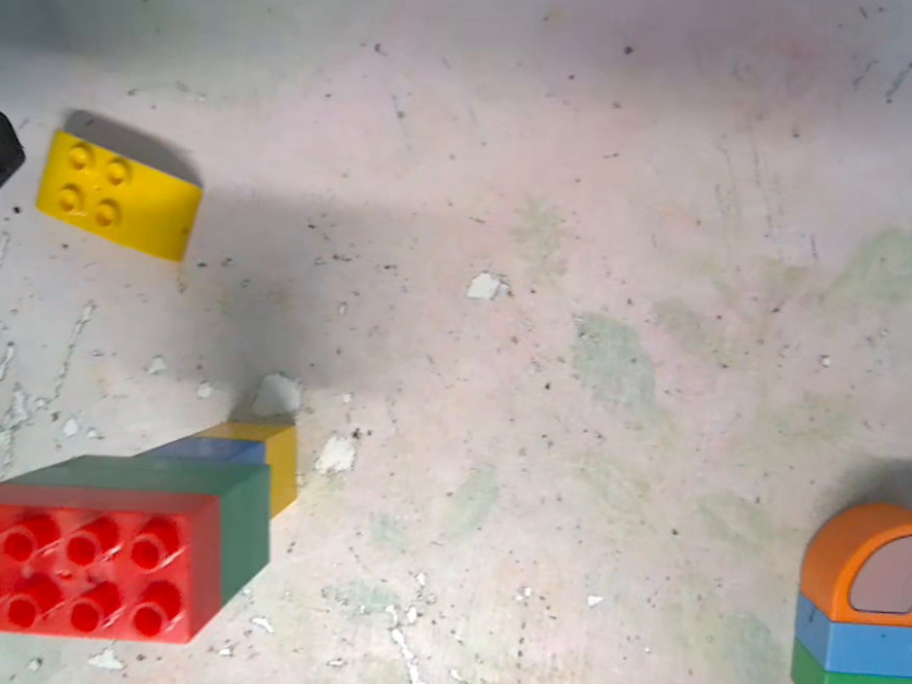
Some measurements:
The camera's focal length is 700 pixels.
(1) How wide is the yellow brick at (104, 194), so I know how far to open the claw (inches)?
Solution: ~1.2 inches
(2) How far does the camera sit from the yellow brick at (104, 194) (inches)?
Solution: ~11.0 inches
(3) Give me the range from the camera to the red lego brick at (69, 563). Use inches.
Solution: ~6.8 inches
